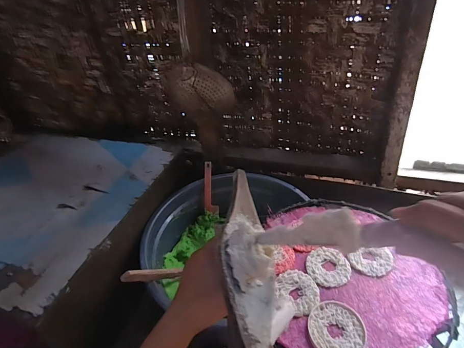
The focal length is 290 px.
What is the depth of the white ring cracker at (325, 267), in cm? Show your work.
Endpoints: (305, 268), (351, 268)
Physical size: about 8.8 cm
Size in the image = 351 - 305 = 46 px
Distance from the camera = focal length * physical size / size in the image = 290 * 8.8 / 46 = 55.5 cm
